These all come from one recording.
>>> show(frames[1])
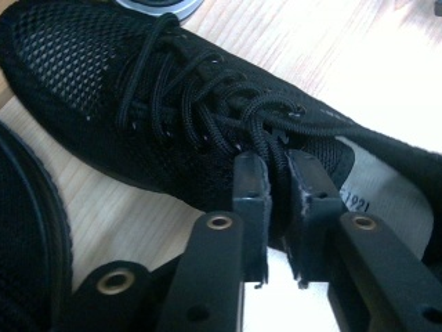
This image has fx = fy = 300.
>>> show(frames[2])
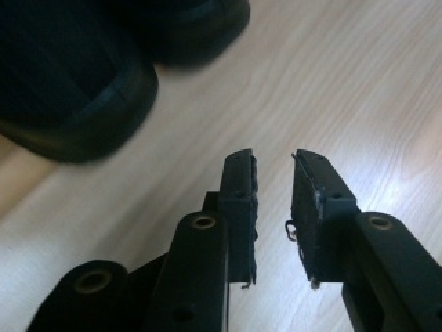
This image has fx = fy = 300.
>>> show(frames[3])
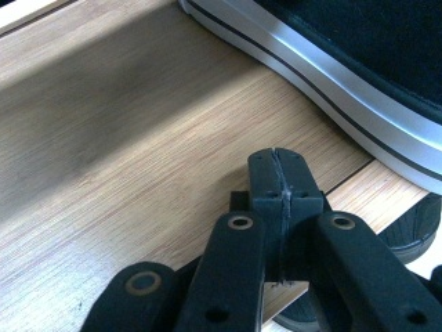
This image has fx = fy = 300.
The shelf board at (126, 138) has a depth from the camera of 14 cm.
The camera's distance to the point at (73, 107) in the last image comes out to 15 cm.
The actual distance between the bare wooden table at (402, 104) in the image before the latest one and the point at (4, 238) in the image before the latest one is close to 28 cm.
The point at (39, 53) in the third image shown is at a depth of 18 cm.
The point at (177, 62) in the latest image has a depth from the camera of 15 cm.
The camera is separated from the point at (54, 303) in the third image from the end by 17 cm.
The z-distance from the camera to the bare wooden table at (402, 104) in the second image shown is 22 cm.
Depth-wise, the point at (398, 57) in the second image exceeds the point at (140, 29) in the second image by 5 cm.
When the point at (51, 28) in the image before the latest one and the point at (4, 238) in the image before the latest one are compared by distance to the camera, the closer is the point at (51, 28) in the image before the latest one.
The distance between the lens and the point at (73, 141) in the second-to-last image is 16 cm.
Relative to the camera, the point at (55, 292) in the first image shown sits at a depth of 17 cm.
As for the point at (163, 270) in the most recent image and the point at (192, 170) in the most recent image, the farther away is the point at (192, 170) in the most recent image.
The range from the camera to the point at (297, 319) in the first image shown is 19 cm.
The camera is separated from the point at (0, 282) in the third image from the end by 14 cm.
